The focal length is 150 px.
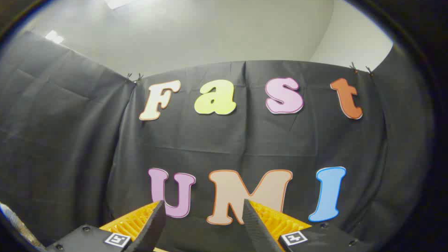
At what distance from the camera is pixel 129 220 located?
0.076 meters

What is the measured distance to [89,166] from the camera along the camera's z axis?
0.602 metres

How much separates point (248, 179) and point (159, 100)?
2.447ft

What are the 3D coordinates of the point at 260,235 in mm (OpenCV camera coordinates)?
(29, 86, 79)

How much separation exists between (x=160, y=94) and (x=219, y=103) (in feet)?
1.389

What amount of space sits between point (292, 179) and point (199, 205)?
0.433 metres

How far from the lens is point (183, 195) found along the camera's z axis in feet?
2.080

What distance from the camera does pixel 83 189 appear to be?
51.5 centimetres

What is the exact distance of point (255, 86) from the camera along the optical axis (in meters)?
0.775

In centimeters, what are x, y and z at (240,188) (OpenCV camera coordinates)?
(7.4, 29.1, 58.3)

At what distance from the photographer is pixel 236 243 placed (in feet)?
1.613

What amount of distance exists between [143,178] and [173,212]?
0.278 meters

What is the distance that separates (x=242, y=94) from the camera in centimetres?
76.8

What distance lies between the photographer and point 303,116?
2.125 ft

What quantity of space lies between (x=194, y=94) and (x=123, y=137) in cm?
55.4

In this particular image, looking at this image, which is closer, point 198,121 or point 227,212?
point 227,212

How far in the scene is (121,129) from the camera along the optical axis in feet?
2.776

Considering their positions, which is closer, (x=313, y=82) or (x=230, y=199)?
(x=230, y=199)

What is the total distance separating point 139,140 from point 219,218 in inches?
26.24

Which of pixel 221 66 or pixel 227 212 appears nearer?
pixel 227 212

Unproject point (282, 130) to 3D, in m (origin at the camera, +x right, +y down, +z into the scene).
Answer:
(0.259, 0.016, 0.647)
